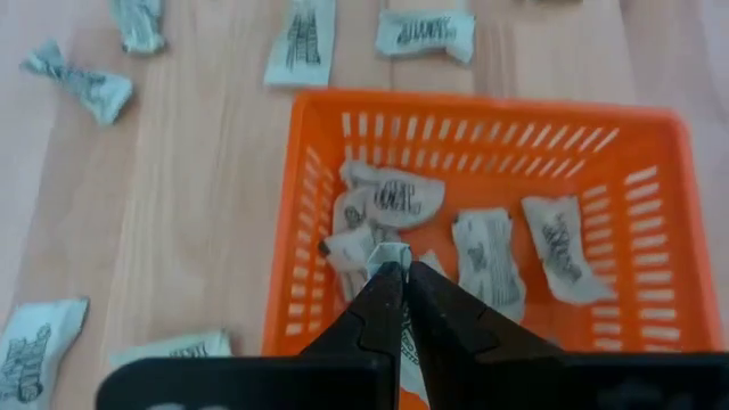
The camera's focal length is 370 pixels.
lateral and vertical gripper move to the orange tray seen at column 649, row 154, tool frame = 10.5 centimetres right, 2.5 centimetres up.
